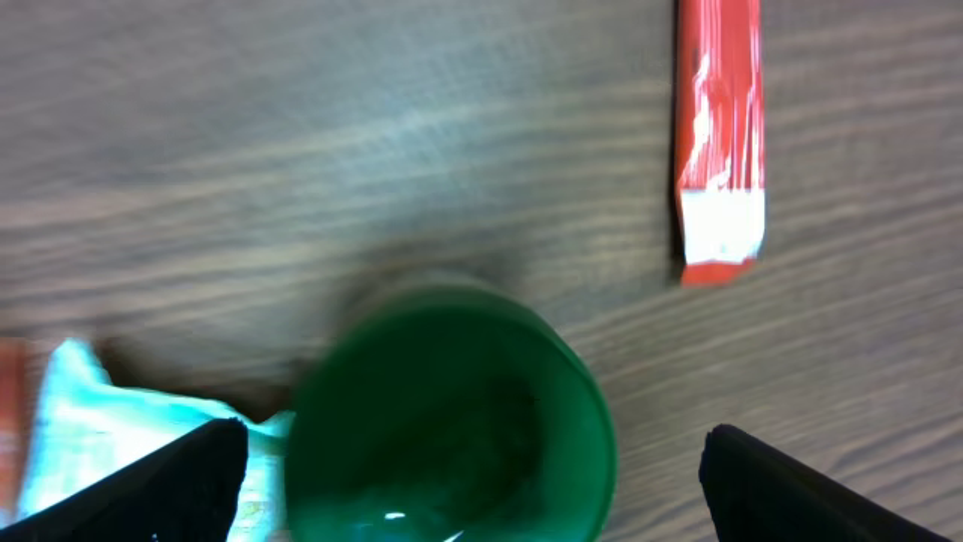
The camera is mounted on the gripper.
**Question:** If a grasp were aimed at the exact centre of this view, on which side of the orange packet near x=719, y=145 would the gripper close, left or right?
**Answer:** left

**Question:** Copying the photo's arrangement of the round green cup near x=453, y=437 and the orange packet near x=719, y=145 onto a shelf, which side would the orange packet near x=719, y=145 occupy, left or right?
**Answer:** right

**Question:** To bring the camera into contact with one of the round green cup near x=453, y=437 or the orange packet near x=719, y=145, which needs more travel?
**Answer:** the orange packet

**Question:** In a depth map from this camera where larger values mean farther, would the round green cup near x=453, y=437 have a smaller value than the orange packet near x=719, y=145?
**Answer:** yes

